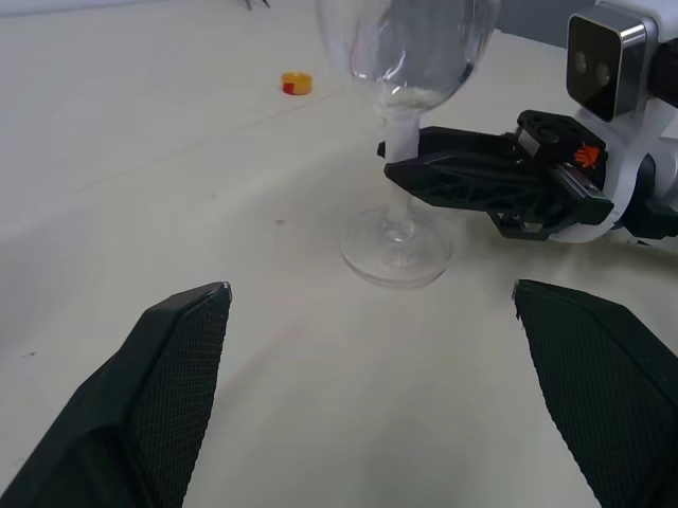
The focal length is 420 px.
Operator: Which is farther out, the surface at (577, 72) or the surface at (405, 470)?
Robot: The surface at (577, 72).
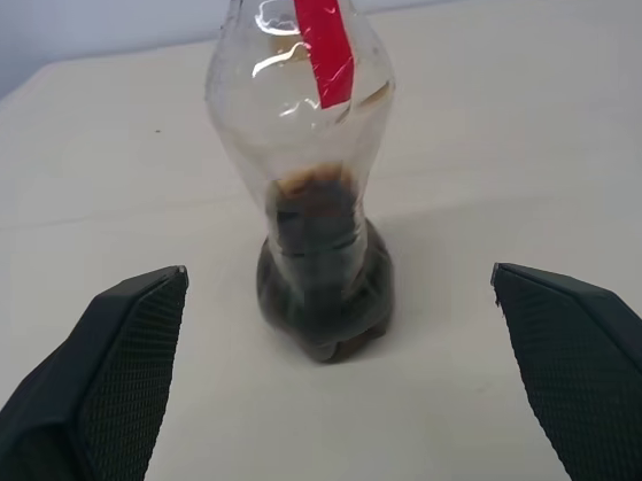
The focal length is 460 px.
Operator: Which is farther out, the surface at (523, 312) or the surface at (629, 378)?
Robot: The surface at (523, 312).
